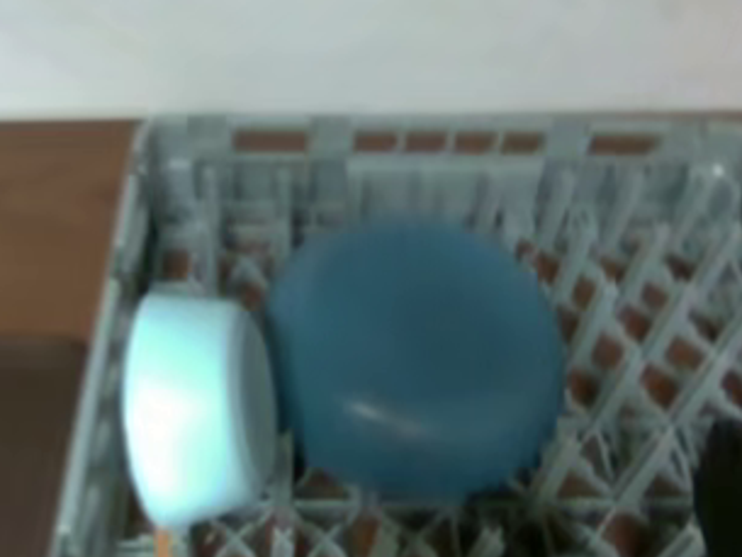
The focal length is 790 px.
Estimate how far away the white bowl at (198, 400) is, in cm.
36.3
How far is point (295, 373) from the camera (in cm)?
45.0
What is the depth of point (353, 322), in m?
0.46
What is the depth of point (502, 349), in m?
0.46
